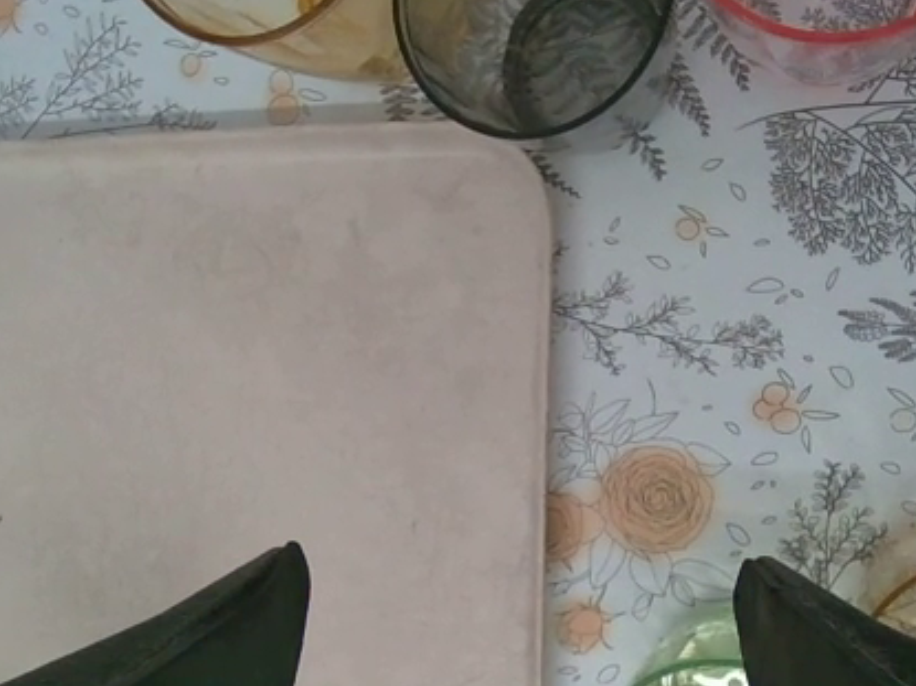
The gap from the gripper tips to the pale pink tray located at [168, 356] is around 24.9 centimeters.
